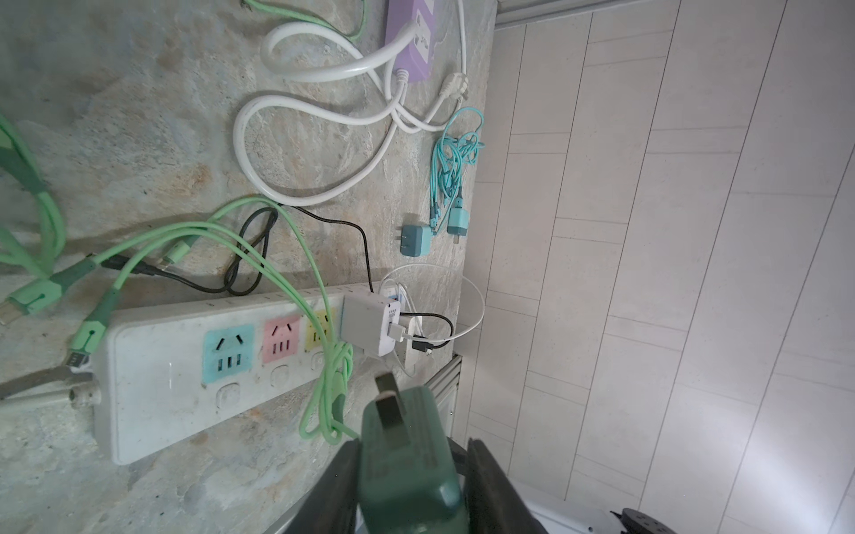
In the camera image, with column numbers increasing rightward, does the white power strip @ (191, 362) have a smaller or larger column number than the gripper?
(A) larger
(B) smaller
(B)

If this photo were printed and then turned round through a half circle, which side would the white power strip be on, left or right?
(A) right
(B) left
(A)

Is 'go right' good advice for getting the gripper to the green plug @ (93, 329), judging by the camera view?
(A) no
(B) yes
(A)

